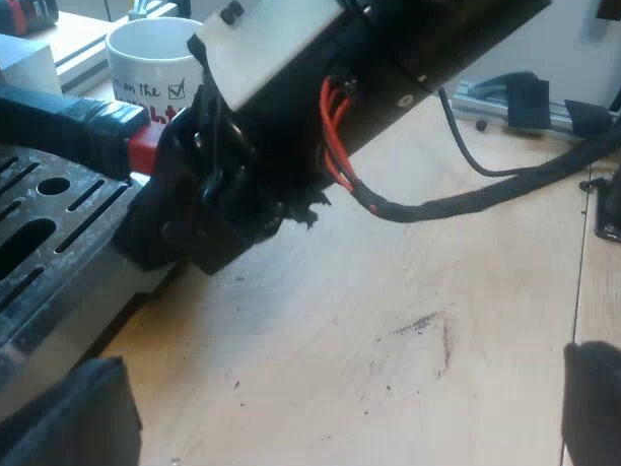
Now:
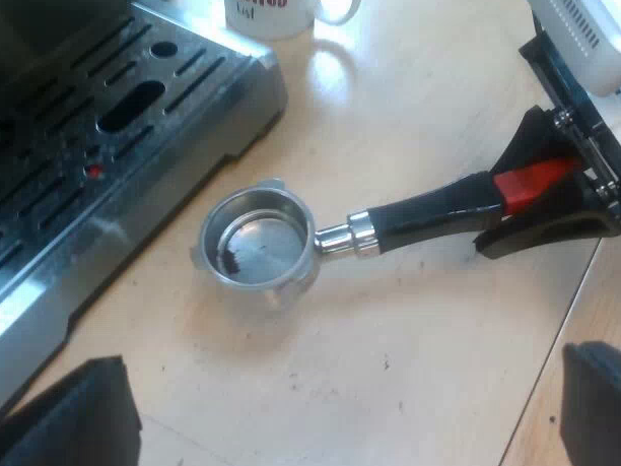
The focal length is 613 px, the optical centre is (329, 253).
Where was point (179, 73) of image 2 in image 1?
[72, 208]
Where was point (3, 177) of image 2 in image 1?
out of view
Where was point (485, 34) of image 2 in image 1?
[400, 144]
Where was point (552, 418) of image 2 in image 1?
out of view
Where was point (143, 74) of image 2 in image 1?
[29, 214]
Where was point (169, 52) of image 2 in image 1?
[60, 188]
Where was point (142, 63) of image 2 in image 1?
[28, 202]
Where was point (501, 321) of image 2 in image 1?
[495, 440]
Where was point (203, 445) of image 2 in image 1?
out of view
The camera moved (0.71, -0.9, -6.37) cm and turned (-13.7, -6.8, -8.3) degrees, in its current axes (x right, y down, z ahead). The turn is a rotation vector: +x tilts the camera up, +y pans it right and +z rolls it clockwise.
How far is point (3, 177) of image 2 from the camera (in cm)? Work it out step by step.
In image 1: out of view, so can't triangulate
Depth ≈ 36.4 cm
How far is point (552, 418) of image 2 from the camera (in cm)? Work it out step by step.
In image 1: out of view, so can't triangulate
Depth ≈ 36.2 cm
